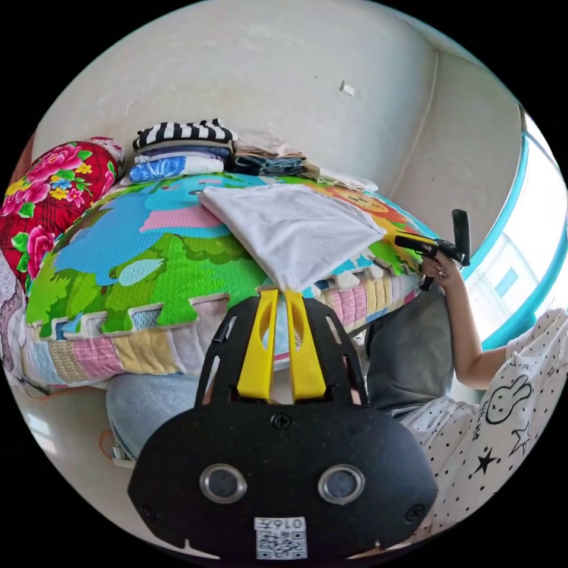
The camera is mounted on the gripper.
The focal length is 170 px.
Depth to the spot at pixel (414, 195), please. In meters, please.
1.373 m
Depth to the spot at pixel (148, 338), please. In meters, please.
0.163 m
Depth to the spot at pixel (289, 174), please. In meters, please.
0.732 m
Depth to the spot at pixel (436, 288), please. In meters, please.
0.396 m
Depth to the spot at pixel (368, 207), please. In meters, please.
0.618 m
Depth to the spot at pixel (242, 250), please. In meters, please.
0.262 m
